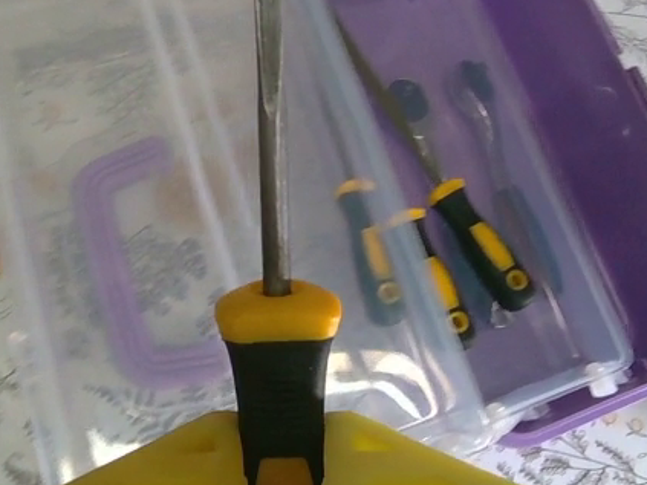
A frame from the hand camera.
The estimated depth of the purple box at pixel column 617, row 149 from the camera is 33.2 cm.
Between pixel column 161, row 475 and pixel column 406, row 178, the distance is 20.6 cm.
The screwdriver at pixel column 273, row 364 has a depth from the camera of 7.8 cm.
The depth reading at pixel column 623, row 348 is 24.1 cm.
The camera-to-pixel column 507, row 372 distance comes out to 24.6 cm.
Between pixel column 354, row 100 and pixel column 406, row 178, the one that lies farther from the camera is pixel column 406, row 178.
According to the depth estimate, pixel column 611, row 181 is 34.1 cm from the camera.
